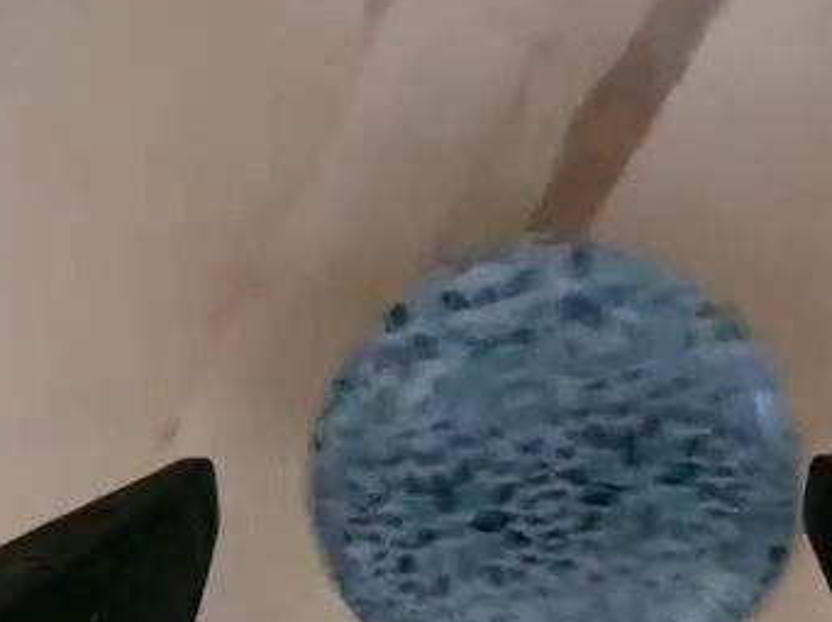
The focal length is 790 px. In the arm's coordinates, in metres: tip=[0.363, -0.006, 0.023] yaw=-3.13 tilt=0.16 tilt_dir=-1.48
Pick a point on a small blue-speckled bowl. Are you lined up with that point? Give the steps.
Small blue-speckled bowl: at (552, 476)
Where the gripper would land: (521, 494)
Error right in the image: about 0.003 m
Error up in the image: about 0.008 m
Image right, in the arm's axes = (cos(yaw), sin(yaw)) = (cos(-3.13), sin(-3.13)) = (-1.000, -0.012)
Image up, in the arm's axes = (-sin(yaw), cos(yaw)) = (0.012, -1.000)
Move = error right * image right + error up * image up = 0.003 * (-1.000, -0.012) + 0.008 * (0.012, -1.000) = (-0.003, -0.008) m
Target = tip + move = (0.363, -0.006) + (-0.003, -0.008) = (0.360, -0.014) m
Length of the move = sqrt((-0.003)^2 + (-0.008)^2) = 0.009 m
Lined up (within 0.02 m)? 0.009 < 0.02, so yes
